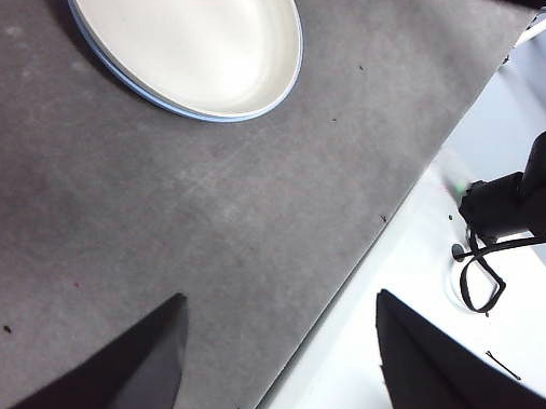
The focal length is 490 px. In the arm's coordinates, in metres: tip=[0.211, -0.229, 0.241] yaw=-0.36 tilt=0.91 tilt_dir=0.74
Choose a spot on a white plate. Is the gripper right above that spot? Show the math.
White plate: pixel (187, 10)
Where the gripper would land: (102, 367)
Error right in the picture ≈ 0.023 m
Error up in the picture ≈ 0.273 m
Picture right, in the arm's axes = (cos(yaw), sin(yaw)) = (cos(-0.36), sin(-0.36)) = (0.936, -0.352)
Picture up, in the arm's axes = (-sin(yaw), cos(yaw)) = (0.352, 0.936)
Move = error right · picture right + error up · picture up = 0.023 · (0.936, -0.352) + 0.273 · (0.352, 0.936) = (0.118, 0.247) m
Goal = tip + move = (0.211, -0.229) + (0.118, 0.247) = (0.329, 0.018) m
Length of the move = √(0.118² + 0.247²) = 0.274 m
Lined up (within 0.02 m)? 0.274 ≥ 0.02, so no
